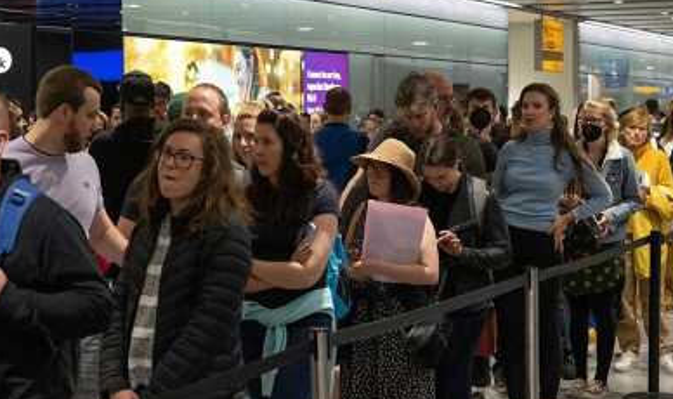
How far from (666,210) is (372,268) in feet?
16.6

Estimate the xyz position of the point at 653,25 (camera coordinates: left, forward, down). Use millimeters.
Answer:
(-6844, 33994, -3768)

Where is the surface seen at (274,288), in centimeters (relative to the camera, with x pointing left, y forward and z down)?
(21, 540, 31)

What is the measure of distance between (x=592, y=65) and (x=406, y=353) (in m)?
28.5

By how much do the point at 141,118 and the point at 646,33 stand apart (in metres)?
31.9

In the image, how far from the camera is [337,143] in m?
9.03

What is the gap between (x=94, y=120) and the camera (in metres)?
5.51

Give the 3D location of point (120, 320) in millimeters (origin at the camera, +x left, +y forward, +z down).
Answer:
(625, 4507, 349)

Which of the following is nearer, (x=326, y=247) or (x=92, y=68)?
(x=326, y=247)

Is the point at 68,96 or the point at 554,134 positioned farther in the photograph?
the point at 554,134

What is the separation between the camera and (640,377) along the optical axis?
10128mm

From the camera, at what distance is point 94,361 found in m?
5.34

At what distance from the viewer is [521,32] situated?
28.8 meters

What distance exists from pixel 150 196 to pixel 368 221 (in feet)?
5.51

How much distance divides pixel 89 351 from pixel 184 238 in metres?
1.12

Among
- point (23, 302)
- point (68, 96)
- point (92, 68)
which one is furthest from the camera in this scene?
point (92, 68)

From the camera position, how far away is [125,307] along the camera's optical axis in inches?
178

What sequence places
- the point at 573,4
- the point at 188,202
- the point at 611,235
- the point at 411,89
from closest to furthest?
the point at 188,202 < the point at 411,89 < the point at 611,235 < the point at 573,4

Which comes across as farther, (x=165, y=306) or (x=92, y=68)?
(x=92, y=68)

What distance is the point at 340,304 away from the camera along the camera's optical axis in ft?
19.1

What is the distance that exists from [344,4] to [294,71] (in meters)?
2.20

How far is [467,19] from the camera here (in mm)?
25997

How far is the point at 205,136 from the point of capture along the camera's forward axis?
4.48 m
